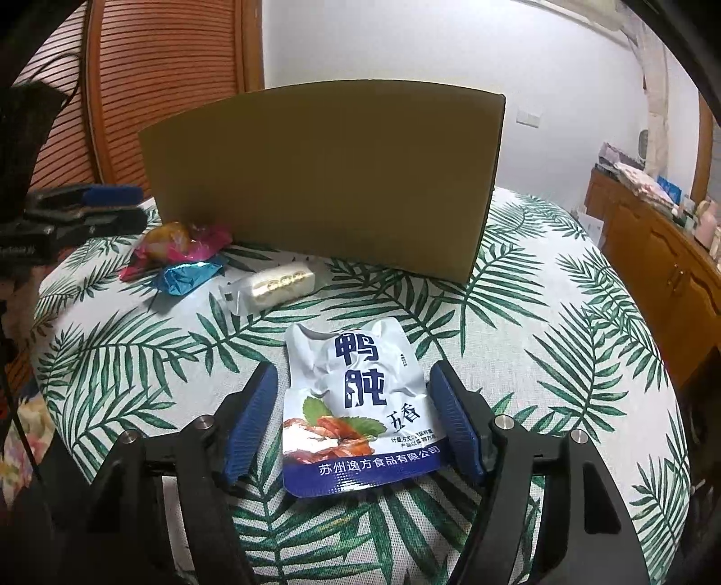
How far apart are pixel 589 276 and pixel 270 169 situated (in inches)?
11.23

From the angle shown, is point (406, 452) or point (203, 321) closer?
point (406, 452)

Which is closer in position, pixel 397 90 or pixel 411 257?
pixel 397 90

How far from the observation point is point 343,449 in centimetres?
8.5

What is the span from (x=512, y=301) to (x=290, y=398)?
15.2cm

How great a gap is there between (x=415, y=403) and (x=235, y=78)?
1.342 metres

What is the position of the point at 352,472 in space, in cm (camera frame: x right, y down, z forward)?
(0.0, 5.6, 7.7)

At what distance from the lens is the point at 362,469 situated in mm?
78

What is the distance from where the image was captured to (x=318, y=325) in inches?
5.98

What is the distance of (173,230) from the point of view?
7.21 inches

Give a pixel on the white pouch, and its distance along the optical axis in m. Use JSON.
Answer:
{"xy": [356, 405], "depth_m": 0.097}

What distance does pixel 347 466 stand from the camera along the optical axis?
7.8 centimetres

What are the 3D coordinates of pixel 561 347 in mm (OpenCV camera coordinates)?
(127, 30, 133)

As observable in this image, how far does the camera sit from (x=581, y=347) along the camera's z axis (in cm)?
13.1

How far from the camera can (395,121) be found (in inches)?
4.85

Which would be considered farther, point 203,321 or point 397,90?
point 203,321

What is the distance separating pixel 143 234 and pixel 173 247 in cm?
15.0

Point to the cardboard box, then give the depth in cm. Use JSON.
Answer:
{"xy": [325, 180], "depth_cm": 16.1}

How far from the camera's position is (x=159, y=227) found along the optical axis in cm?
18.8
